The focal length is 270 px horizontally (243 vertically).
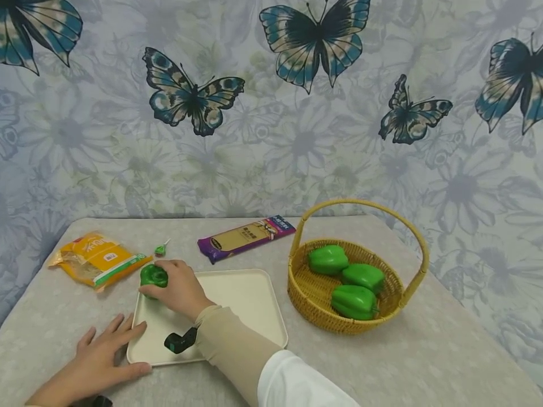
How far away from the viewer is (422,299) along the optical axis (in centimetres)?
70.7

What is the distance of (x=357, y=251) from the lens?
2.321 ft

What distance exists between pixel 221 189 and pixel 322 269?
378mm

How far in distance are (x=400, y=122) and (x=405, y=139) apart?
0.065m

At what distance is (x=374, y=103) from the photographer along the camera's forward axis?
0.728m

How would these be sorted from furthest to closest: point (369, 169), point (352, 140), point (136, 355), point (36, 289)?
point (369, 169)
point (352, 140)
point (36, 289)
point (136, 355)

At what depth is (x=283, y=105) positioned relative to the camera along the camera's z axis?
0.679m

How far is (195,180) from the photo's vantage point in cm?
77.4

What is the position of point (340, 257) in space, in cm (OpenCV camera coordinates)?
(16.6, 14.5, 68.2)

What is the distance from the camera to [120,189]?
745 millimetres

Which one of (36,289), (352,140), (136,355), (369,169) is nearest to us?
(136,355)

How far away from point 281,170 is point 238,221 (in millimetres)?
225

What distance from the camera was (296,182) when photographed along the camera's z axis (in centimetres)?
85.7

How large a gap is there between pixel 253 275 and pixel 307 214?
221mm

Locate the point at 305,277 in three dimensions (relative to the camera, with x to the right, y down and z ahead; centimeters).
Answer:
(8.4, 20.5, 69.2)

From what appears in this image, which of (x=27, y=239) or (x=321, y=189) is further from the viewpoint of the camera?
(x=321, y=189)

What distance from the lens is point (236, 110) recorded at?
2.226 ft

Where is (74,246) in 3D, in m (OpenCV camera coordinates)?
(-0.481, 0.116, 0.622)

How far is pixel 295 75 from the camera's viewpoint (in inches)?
25.33

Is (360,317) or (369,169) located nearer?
(360,317)

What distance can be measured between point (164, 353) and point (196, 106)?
1.919 ft

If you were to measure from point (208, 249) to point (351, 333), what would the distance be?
1.275ft

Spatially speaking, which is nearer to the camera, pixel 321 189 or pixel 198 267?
pixel 198 267
